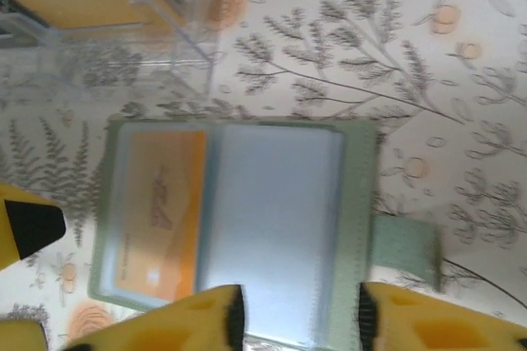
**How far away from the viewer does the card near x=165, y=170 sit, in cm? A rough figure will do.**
Estimated at 20 cm.

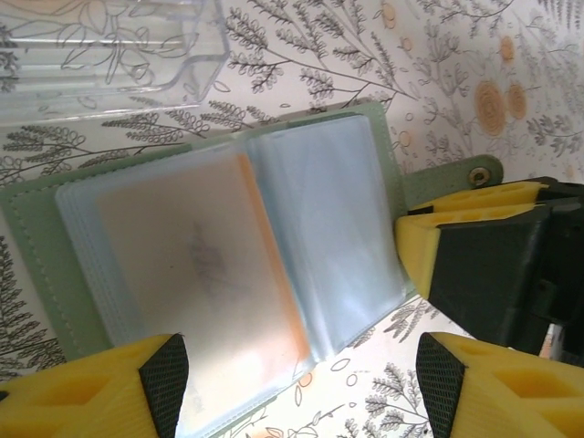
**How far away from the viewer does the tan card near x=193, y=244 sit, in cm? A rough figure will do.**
Estimated at 12 cm.

